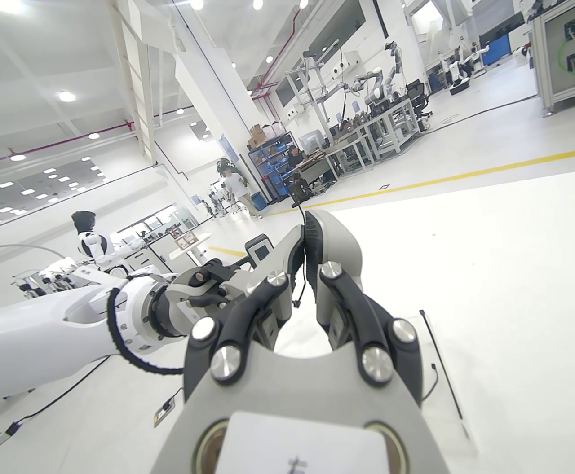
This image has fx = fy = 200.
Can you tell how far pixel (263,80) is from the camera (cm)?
approx. 619.3 centimeters

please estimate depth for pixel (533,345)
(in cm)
approx. 18.7 centimeters

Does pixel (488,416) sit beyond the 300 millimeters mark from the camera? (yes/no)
no

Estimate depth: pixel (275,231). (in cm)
approx. 346.1 centimeters

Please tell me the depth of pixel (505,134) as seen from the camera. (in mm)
approx. 2257 millimeters

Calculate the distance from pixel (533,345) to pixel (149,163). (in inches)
approx. 319.0 inches

